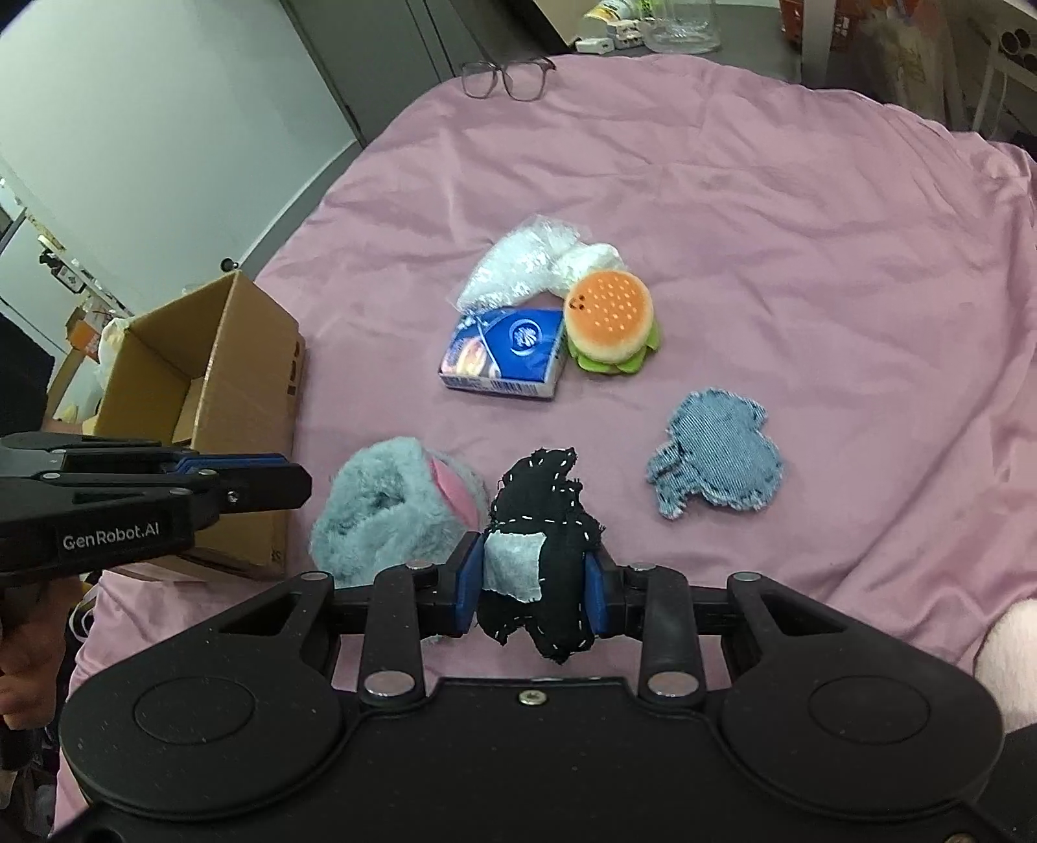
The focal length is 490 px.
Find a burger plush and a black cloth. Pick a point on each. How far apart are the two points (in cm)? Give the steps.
Burger plush: at (610, 314), depth: about 25.4 cm
Black cloth: at (538, 498), depth: about 14.1 cm
Offset across the image: about 9.1 cm
Depth offset = 25.4 - 14.1 = 11.3 cm
Straight-line distance = sqrt(offset across the image^2 + depth offset^2) = sqrt(9.1^2 + 11.3^2) = 14.5 cm
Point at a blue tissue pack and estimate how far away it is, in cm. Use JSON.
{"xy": [509, 349], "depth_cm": 27.7}
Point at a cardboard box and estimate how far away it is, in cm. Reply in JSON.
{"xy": [235, 352], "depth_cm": 27.3}
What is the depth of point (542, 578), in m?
0.126
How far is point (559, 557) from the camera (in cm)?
12.6
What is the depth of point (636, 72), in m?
0.425
